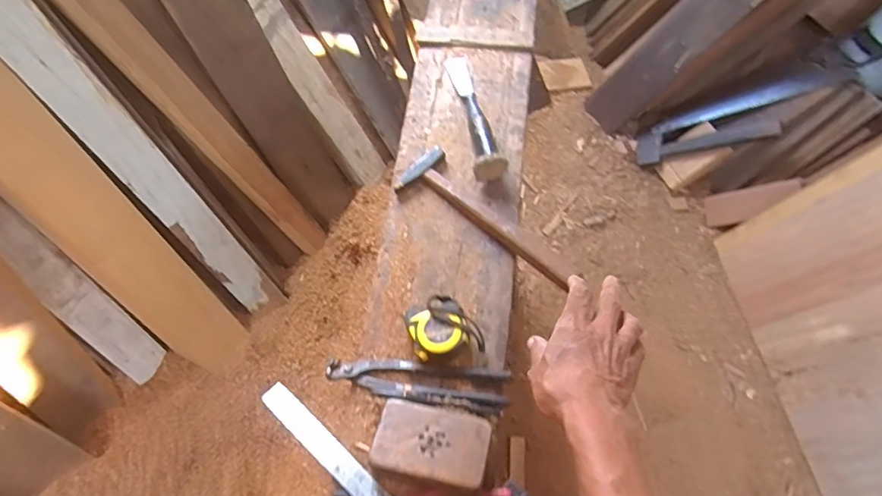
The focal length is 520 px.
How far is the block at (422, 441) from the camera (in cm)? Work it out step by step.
Opposite edges: (369, 450), (489, 450)
True size ~ 13.1 cm
Apparent size = 489 - 369 = 120 px
Depth = focal length * true size / apparent size = 520 * 13.1 / 120 = 56.8 cm
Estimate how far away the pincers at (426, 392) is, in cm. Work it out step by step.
Opposite edges: (326, 378), (508, 398)
True size ~ 21.8 cm
Apparent size = sqrt((508 - 326)**2 + (398 - 378)**2) = 183 px
Depth = focal length * true size / apparent size = 520 * 21.8 / 183 = 61.9 cm
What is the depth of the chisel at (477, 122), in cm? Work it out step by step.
Opposite edges: (460, 56), (494, 180)
True size ~ 19.6 cm
Apparent size = sqrt((494 - 460)**2 + (180 - 56)**2) = 129 px
Depth = focal length * true size / apparent size = 520 * 19.6 / 129 = 79.0 cm
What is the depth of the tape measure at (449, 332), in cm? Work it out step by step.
Opposite edges: (406, 329), (481, 329)
True size ~ 9.1 cm
Apparent size = 481 - 406 = 75 px
Depth = focal length * true size / apparent size = 520 * 9.1 / 75 = 63.1 cm
